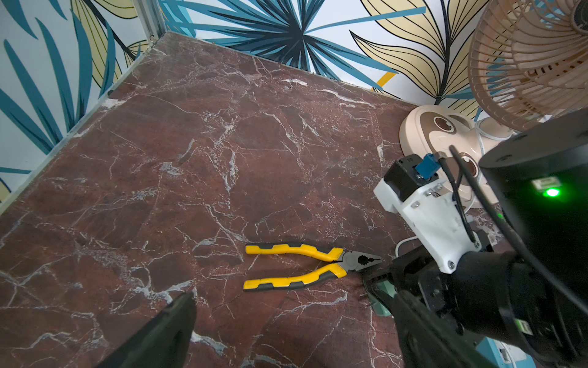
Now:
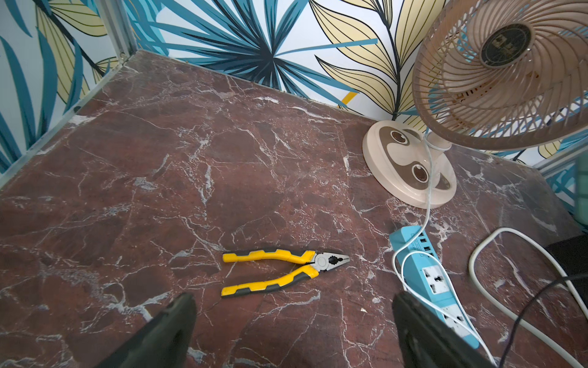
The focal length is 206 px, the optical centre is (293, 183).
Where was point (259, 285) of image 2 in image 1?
[282, 281]
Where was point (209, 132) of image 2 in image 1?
[234, 117]
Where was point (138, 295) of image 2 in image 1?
[163, 281]
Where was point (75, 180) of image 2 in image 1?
[107, 163]
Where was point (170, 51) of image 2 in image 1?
[197, 31]
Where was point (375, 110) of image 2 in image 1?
[416, 93]
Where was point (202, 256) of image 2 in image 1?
[225, 246]
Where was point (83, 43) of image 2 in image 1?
[115, 26]
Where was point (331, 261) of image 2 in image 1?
[360, 261]
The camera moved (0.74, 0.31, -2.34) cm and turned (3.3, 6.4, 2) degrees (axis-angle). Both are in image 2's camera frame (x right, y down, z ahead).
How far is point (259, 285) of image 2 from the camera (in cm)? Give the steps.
In image 1: (282, 281)
Lens distortion: small, but non-square pixels can throw off triangulation
Depth by eye ≈ 25.1 cm
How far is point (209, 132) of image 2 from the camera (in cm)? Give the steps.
In image 1: (234, 117)
Lens distortion: small
Corrected for the turn = (234, 117) rotated by (-3.3, -6.4, -2) degrees = (207, 130)
Shift in x = 207 - 209 = -2 px, too small to triangulate
Depth by eye ≈ 37.0 cm
